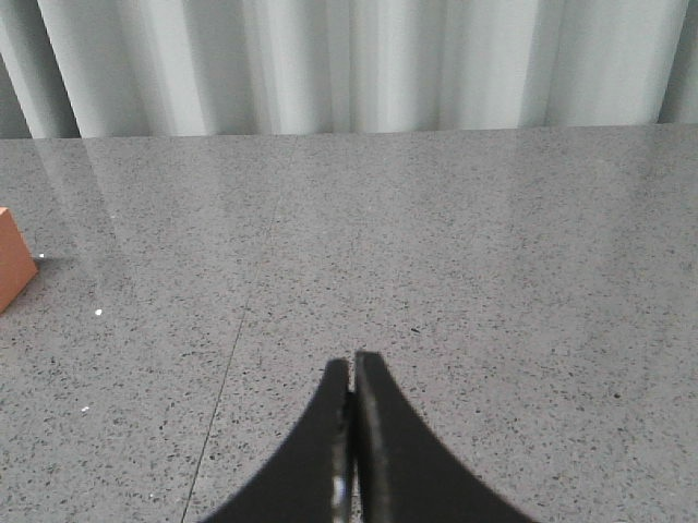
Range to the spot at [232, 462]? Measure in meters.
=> 0.293 meters.
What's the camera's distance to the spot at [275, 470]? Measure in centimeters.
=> 7.3 centimeters.
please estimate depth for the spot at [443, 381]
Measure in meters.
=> 0.334 meters.
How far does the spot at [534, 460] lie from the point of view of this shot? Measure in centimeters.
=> 28.8 centimeters.
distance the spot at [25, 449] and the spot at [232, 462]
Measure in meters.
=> 0.120 meters.
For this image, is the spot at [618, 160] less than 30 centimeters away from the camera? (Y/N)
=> N.
